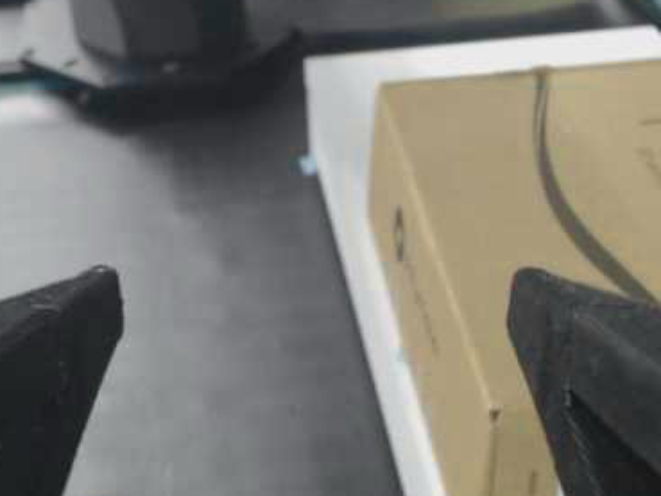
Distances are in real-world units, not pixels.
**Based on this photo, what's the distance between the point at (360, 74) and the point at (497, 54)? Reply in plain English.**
Around 0.093 m.

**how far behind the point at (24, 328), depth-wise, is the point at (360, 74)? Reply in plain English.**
0.602 m more distance.

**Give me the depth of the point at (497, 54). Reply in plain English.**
Roughly 0.749 m.

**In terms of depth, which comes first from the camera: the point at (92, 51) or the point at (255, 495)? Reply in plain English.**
Going with the point at (255, 495).

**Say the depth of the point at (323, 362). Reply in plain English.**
Roughly 0.559 m.

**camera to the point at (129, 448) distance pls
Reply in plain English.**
Its depth is about 0.516 m.

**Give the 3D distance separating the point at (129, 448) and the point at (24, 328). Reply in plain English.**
Somewhere around 0.406 m.

